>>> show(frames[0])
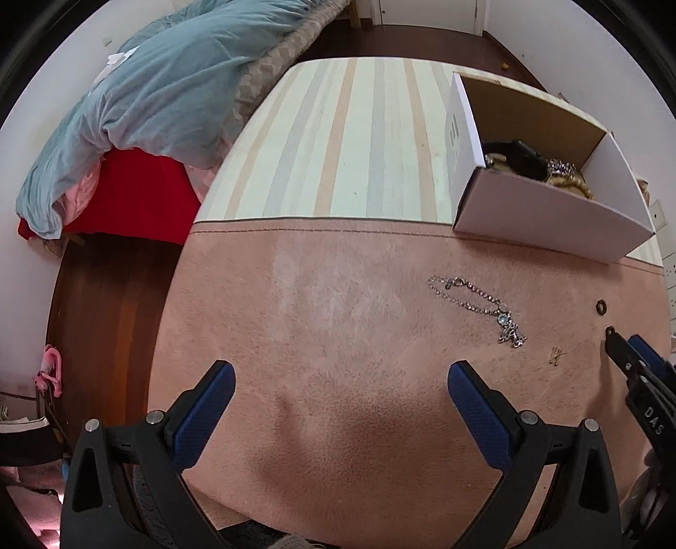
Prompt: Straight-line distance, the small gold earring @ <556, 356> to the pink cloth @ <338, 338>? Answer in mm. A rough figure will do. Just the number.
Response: 163

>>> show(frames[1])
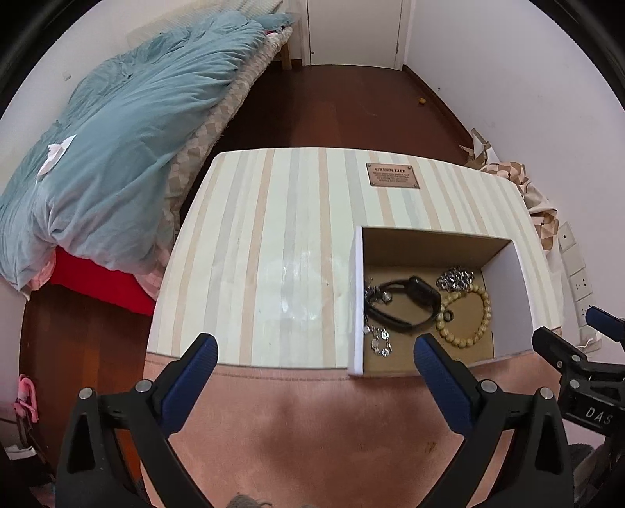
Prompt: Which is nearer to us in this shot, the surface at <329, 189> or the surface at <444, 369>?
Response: surface at <444, 369>

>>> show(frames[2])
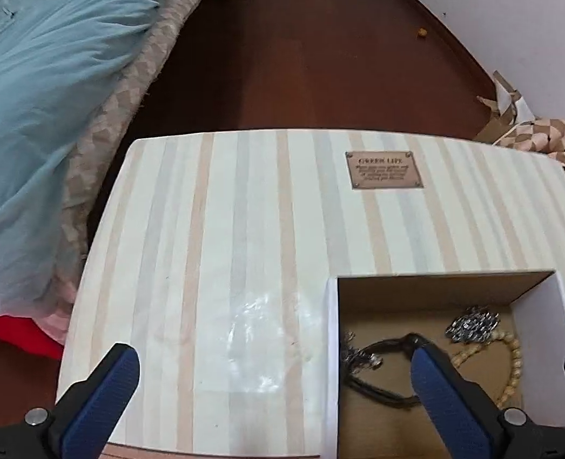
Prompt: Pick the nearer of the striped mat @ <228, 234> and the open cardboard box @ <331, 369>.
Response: open cardboard box

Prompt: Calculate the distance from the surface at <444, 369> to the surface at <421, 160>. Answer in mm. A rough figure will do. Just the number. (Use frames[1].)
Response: 357

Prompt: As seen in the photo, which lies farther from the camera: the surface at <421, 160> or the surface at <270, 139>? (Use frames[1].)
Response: surface at <270, 139>

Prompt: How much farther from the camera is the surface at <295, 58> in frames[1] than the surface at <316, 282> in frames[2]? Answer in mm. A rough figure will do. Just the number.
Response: 1290

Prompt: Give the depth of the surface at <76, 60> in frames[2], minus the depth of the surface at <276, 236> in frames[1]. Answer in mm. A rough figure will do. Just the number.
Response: 42

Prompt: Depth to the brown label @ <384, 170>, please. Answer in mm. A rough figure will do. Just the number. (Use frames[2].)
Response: 322

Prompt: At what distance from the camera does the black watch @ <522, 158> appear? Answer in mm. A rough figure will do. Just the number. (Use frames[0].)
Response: 165

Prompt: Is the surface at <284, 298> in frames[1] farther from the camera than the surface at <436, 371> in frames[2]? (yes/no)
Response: yes

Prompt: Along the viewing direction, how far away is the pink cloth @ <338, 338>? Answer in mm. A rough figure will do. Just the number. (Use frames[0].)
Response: 166

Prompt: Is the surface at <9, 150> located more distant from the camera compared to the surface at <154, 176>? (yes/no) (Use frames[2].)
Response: no

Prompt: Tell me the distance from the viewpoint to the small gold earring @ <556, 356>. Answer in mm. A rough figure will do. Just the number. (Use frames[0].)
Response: 135

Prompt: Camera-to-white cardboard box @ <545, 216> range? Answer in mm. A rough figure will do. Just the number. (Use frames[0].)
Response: 125

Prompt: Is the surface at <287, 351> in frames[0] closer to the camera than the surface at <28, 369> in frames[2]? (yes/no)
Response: yes

